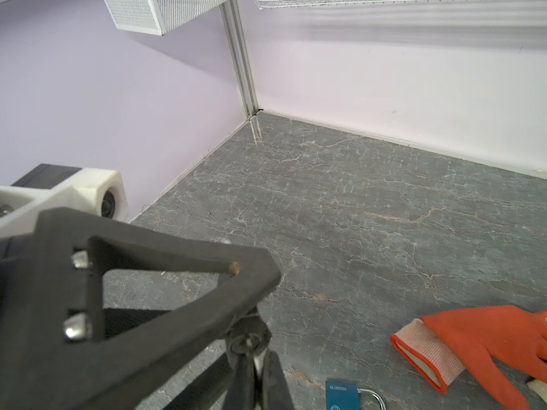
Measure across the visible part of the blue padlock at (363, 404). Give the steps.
True size ≈ 6.3 cm
Edge pixels: (325, 402), (385, 406)
Apparent size = √((385 − 325)² + (406 − 402)²) = 60 px
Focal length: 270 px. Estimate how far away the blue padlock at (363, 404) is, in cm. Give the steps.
Depth = focal length × true size / apparent size = 270 × 6.3 / 60 = 28.4 cm
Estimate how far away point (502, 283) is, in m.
0.347
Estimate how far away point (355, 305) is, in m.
0.370
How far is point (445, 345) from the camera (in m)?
0.304
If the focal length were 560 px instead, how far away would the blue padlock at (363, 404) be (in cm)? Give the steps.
Depth = focal length × true size / apparent size = 560 × 6.3 / 60 = 58.8 cm
